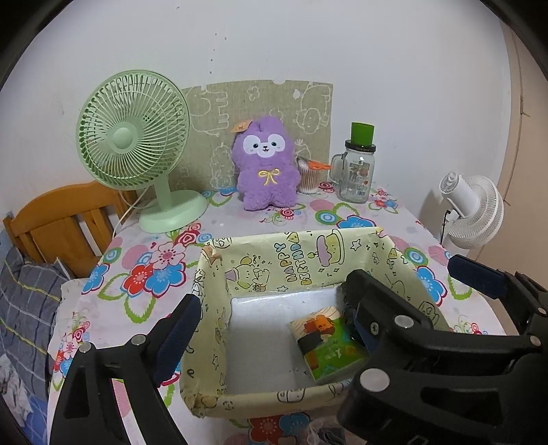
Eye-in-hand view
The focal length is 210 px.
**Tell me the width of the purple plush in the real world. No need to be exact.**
13 cm

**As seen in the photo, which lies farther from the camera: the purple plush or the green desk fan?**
the purple plush

